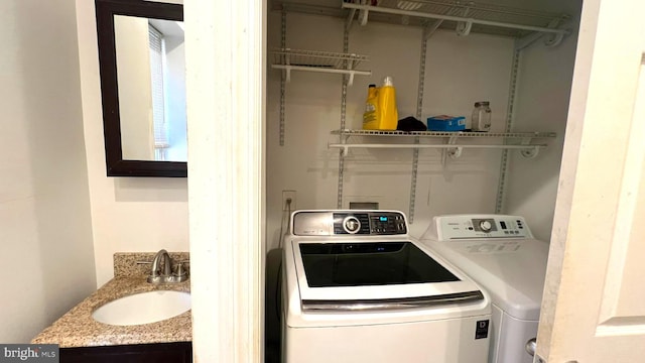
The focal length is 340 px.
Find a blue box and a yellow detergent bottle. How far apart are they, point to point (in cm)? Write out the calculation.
Blue box: pixel (446, 123), depth ≈ 162.0 cm
Yellow detergent bottle: pixel (381, 107), depth ≈ 153.0 cm
Gap across the image ≈ 33.1 cm
Depth gap = 162.0 - 153.0 = 9.0 cm
Total distance = sqrt(gap across the image^2 + depth gap^2) = sqrt(33.1^2 + 9.0^2) = 34.3 cm
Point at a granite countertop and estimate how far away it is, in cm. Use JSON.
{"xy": [110, 334], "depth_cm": 108.6}
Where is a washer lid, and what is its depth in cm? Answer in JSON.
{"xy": [375, 274], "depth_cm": 121.9}
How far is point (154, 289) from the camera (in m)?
1.361
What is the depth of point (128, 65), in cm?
134.7
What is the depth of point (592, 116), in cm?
75.9
